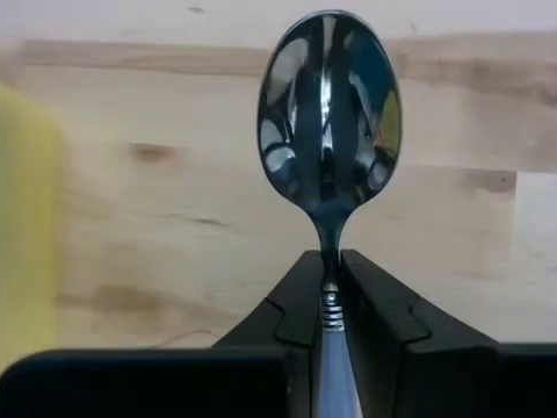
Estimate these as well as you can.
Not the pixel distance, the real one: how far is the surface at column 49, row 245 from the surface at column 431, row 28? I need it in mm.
198 millimeters

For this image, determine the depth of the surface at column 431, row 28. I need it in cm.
15.5 centimeters

